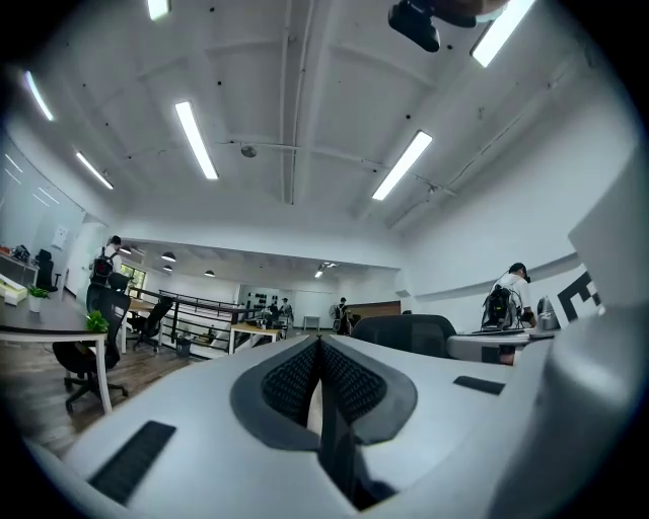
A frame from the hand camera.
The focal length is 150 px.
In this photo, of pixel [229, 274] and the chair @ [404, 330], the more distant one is pixel [229, 274].
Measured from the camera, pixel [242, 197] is 11 feet away.
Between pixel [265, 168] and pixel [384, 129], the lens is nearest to pixel [384, 129].
